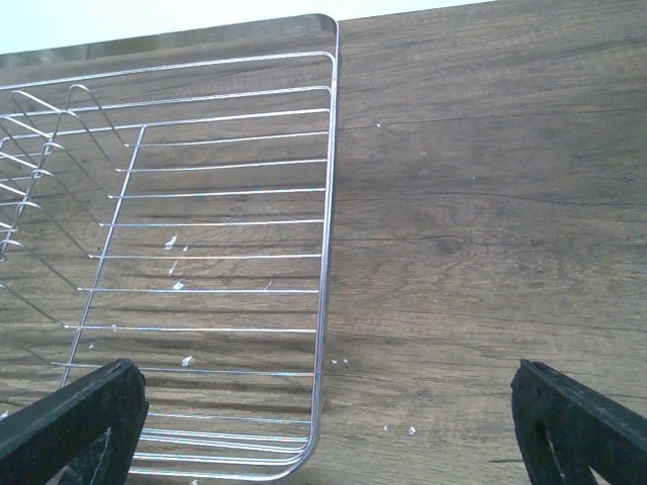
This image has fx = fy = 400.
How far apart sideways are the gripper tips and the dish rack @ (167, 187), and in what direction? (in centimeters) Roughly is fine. Probably 16cm left.
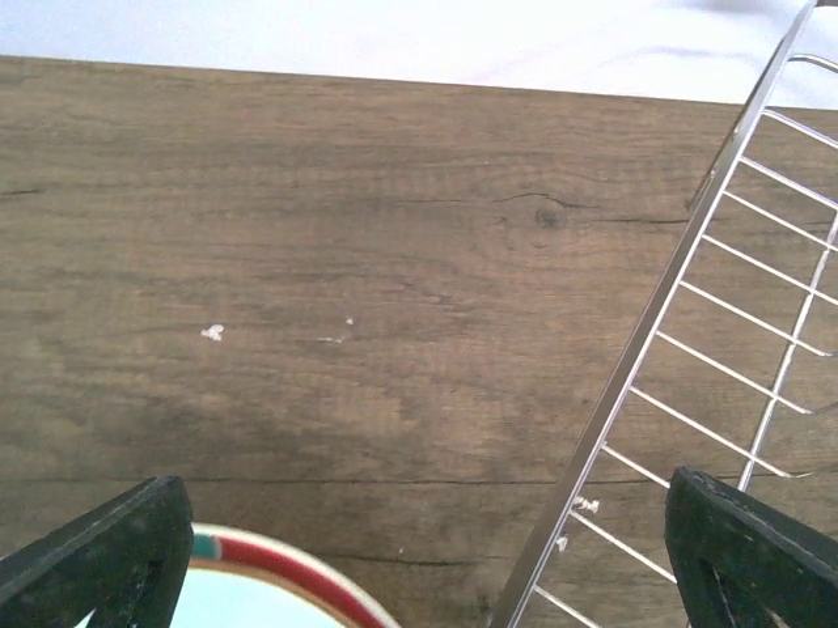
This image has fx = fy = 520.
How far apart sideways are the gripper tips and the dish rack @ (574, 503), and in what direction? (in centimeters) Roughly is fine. Probably 6cm right.
